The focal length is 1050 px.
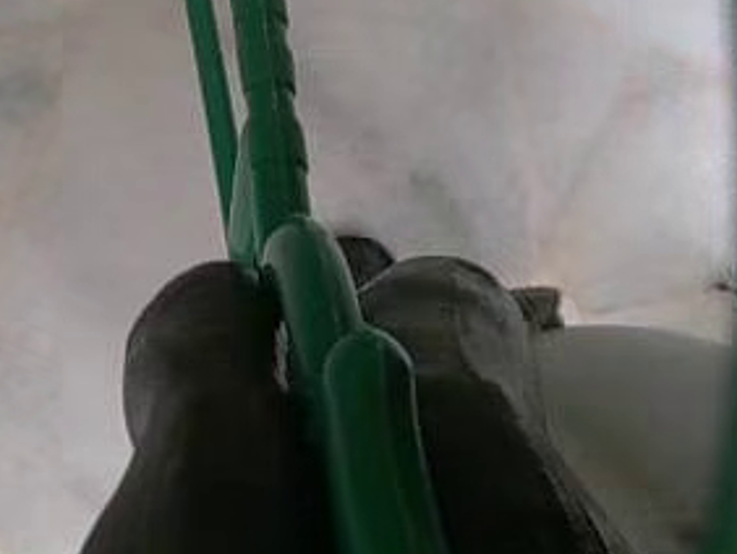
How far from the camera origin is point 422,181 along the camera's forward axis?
23.56 inches

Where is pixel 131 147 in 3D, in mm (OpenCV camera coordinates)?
(-133, -72, 582)

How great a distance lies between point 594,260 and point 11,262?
33.1 centimetres

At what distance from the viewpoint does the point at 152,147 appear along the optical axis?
0.583 metres

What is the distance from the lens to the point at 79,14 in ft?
1.876

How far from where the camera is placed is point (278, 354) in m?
0.083

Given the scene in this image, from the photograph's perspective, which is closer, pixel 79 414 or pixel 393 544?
pixel 393 544

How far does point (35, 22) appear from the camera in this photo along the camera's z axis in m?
0.570

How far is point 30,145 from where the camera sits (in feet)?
1.892

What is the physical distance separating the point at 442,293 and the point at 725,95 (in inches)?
21.97

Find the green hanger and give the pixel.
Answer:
(283, 212)

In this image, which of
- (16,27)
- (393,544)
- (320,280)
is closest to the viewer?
(393,544)

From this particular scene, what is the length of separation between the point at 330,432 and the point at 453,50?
543 millimetres

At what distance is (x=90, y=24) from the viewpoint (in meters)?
0.573

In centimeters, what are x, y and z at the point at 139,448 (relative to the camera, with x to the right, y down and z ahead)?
(-1.6, 1.2, 7.4)

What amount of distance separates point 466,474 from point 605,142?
557mm

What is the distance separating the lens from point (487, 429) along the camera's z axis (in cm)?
7.4

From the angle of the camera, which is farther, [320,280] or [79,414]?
[79,414]
